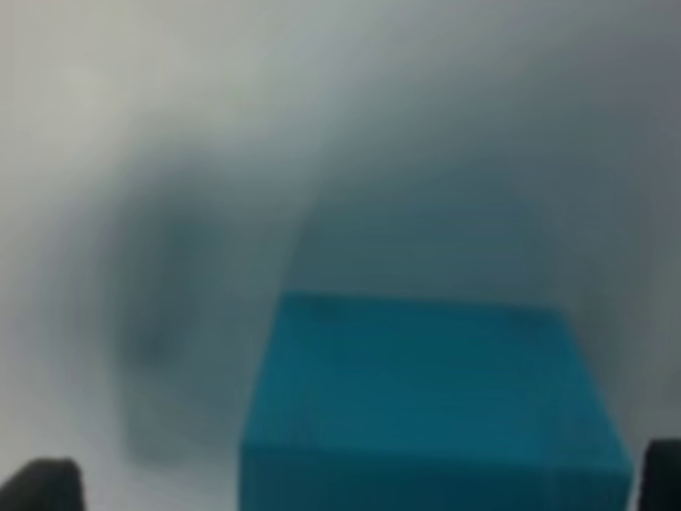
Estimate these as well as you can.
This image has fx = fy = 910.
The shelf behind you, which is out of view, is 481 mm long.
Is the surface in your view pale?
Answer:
Yes, the surface is a pale greyish white.
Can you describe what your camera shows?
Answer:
A teal-blue block sits on a pale, slightly shiny surface, with dark gripper tips at the lower left and right edges.
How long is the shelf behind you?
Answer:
The shelf behind me is 481 mm long.
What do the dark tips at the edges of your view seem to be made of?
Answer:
Black rubber or plastic, by the look of it.
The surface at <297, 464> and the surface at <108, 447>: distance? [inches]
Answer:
1.6 inches
